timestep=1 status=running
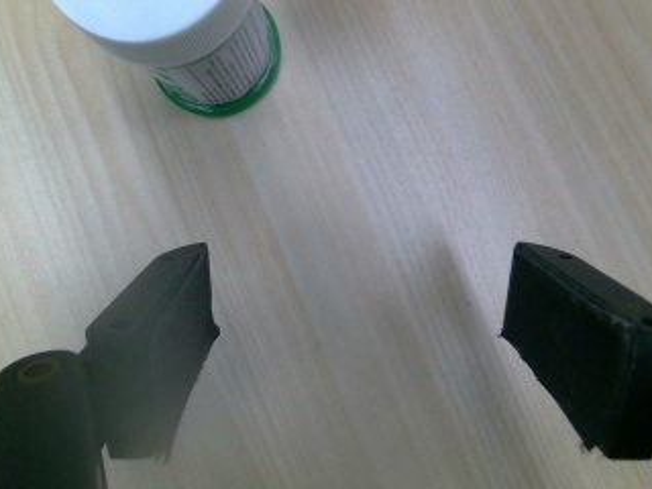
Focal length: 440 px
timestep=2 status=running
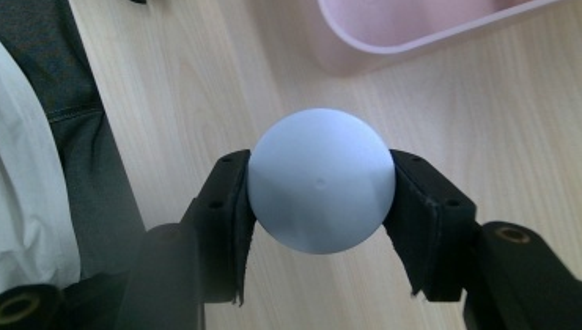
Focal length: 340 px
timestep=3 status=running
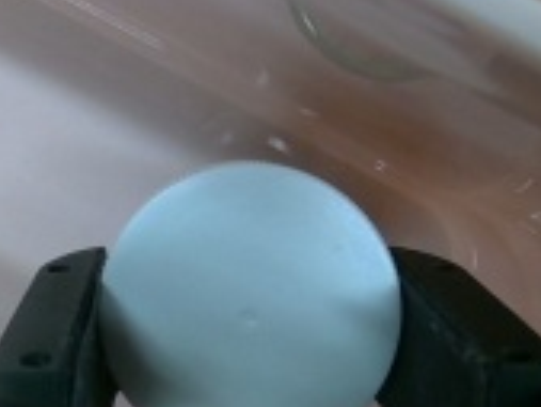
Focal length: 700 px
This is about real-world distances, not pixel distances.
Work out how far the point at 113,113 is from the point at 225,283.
3.7 inches
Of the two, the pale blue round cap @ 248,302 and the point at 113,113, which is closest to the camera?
the pale blue round cap @ 248,302
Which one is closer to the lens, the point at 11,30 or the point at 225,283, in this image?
the point at 225,283
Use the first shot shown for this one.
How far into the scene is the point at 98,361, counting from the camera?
2.5 inches
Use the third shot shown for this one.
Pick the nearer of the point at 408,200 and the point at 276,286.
the point at 276,286
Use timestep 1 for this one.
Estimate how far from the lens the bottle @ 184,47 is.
3.2 inches
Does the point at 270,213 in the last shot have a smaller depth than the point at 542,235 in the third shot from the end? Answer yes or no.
yes
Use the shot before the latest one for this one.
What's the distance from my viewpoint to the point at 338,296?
11.1 inches
